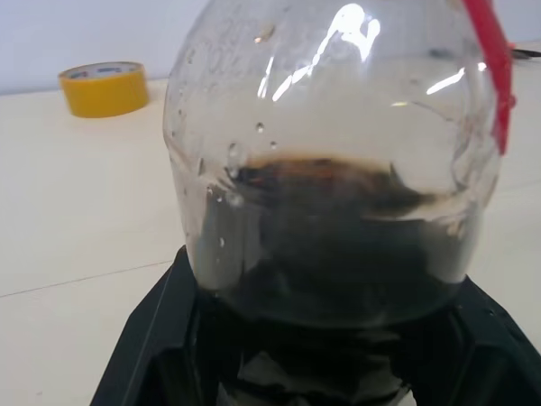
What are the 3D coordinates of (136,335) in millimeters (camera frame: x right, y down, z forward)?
(-24, 23, 63)

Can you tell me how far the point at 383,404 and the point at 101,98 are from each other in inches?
17.09

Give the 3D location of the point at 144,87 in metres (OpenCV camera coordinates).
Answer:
(-0.151, -0.140, 0.428)

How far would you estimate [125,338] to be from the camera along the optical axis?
64 millimetres

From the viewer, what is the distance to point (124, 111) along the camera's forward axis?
423 mm

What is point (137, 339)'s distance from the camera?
2.45 inches

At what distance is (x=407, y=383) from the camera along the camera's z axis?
0.234ft

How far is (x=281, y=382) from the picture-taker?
6.8cm

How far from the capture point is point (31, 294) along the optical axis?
0.18 m

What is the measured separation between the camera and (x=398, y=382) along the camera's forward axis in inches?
2.77

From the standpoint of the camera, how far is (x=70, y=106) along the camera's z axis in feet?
1.40

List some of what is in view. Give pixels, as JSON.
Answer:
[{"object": "drink", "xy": [336, 246]}]
